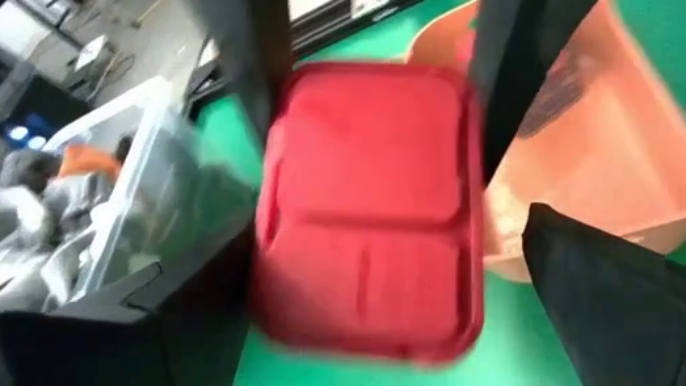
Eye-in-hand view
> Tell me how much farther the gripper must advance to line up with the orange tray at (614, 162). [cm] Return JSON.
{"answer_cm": 16.8}
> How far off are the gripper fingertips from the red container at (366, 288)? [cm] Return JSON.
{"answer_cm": 2.9}
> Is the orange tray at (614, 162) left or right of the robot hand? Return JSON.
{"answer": "right"}
